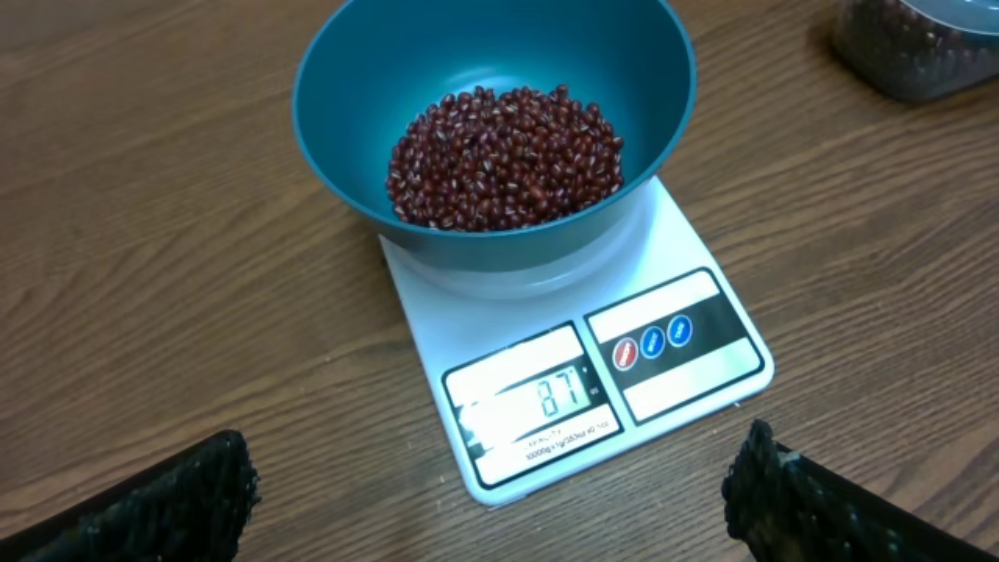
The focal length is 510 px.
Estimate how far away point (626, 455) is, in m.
0.232
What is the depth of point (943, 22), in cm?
25.6
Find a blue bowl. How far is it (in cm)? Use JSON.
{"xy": [400, 52], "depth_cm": 26.4}
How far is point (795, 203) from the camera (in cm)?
28.5
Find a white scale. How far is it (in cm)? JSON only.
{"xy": [587, 350], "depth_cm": 23.7}
